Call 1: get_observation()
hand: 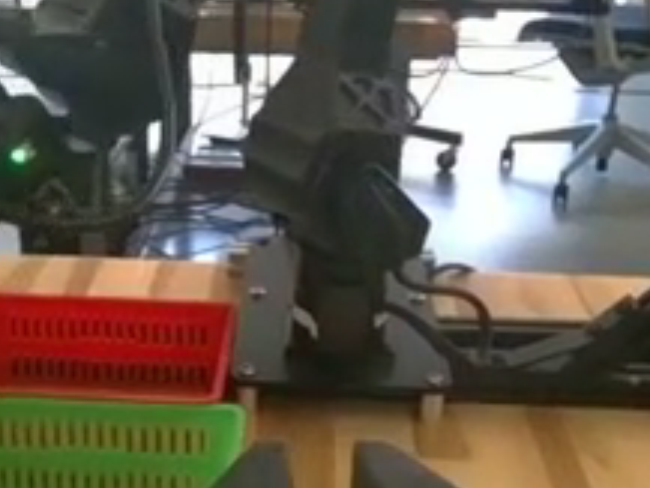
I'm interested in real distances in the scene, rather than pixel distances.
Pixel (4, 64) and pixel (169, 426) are 18.0 centimeters apart.
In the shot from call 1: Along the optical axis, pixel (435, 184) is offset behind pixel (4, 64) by 289.1 centimeters.
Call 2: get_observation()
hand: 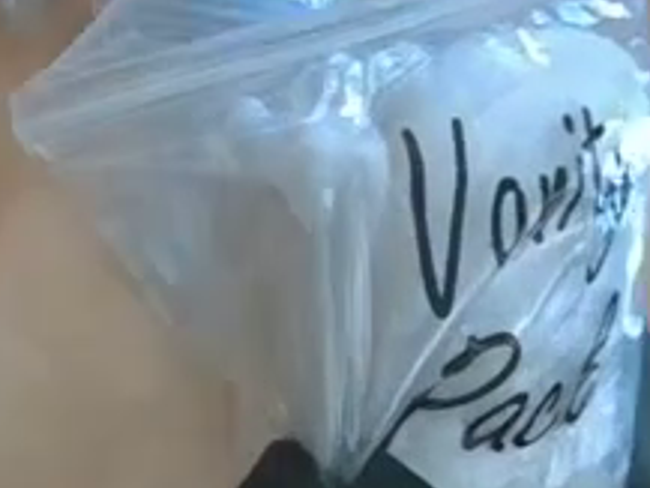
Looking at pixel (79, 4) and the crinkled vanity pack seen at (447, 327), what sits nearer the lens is the crinkled vanity pack seen at (447, 327).
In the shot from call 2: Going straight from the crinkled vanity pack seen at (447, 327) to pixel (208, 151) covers 3.4 centimeters.
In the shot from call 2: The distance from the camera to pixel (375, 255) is 10.8 centimeters.
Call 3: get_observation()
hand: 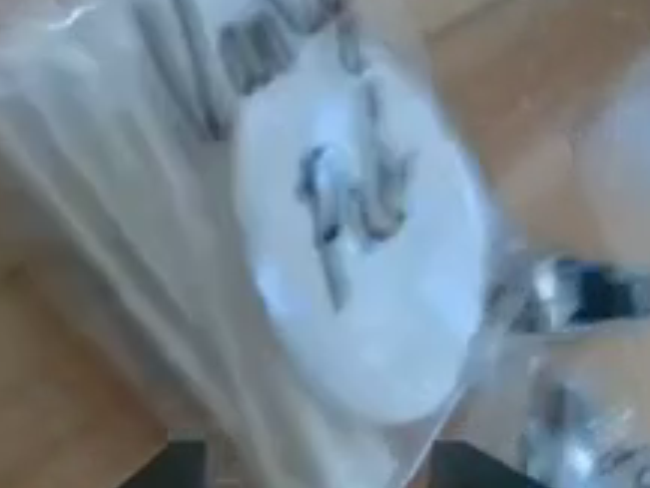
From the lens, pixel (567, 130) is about 24.6 centimeters away.
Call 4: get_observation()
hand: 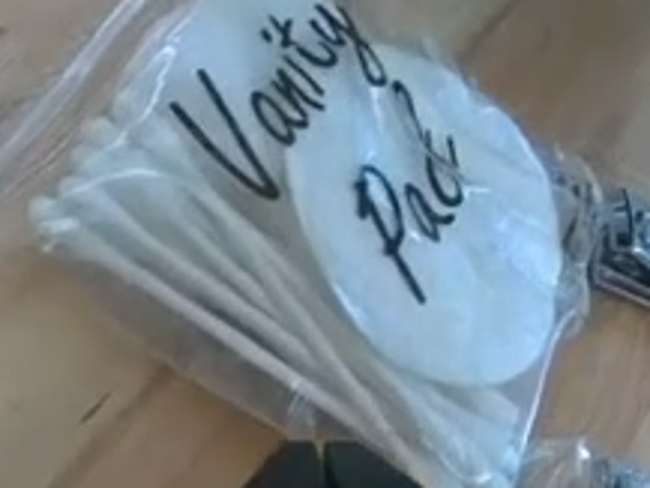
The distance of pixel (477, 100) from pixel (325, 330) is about 6.1 centimeters.
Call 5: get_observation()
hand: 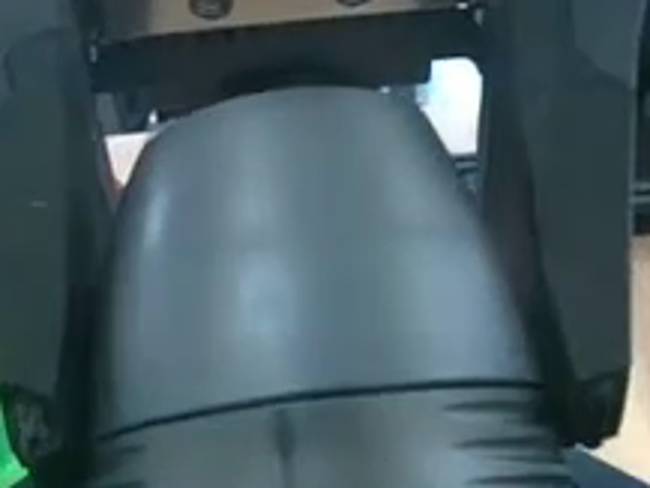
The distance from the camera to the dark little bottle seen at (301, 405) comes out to 7.3 centimeters.
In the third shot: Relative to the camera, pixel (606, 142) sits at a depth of 26.3 centimeters.
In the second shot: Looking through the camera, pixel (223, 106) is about 10.9 centimeters away.
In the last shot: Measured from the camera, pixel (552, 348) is 8.3 centimeters away.
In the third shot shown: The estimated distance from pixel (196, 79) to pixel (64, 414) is 4.3 centimeters.
